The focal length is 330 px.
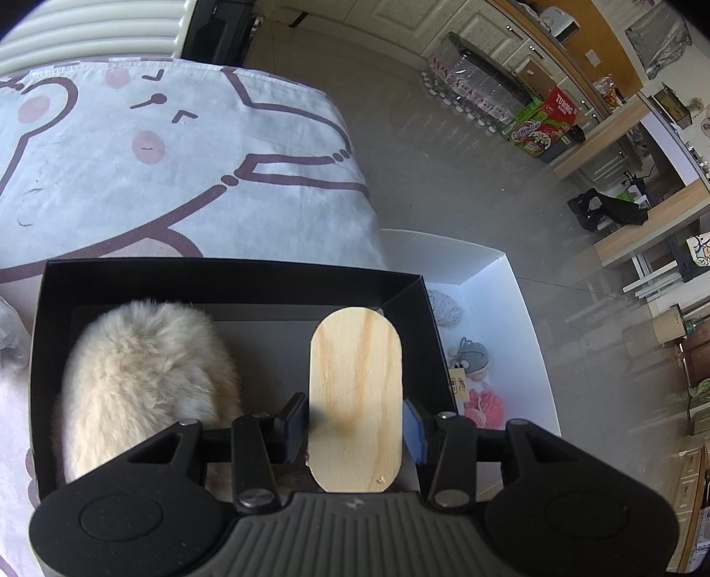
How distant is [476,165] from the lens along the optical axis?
87.4 cm

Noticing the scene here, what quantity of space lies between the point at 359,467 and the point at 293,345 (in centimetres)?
9.5

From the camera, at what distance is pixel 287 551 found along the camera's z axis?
4.6 cm

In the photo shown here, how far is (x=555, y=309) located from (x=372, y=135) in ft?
2.116

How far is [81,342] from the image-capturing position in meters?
0.102

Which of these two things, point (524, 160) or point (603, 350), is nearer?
point (603, 350)

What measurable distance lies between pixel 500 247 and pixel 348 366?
72.5cm

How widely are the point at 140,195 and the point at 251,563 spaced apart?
24.2cm

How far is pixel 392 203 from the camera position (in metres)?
0.593

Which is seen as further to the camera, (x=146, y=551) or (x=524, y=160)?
(x=524, y=160)

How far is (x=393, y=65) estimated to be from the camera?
952mm

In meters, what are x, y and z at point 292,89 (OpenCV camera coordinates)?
(-0.071, -0.272, 0.309)

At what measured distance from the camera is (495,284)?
1.677ft

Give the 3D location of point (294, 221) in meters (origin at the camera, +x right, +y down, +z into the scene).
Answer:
(-0.046, -0.080, 0.245)

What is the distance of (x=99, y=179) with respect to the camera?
17.7 cm

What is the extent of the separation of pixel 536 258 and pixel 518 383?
51.9 cm

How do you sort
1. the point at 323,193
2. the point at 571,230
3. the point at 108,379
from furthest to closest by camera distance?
the point at 571,230, the point at 323,193, the point at 108,379

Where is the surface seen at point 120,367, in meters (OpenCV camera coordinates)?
(-0.085, 0.015, 0.098)

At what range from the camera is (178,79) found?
9.40 inches

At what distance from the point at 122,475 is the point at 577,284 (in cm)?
121.6

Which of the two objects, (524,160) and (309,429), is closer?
(309,429)

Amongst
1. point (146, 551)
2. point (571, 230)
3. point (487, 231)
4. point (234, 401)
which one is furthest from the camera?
point (571, 230)

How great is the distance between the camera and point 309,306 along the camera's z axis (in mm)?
196
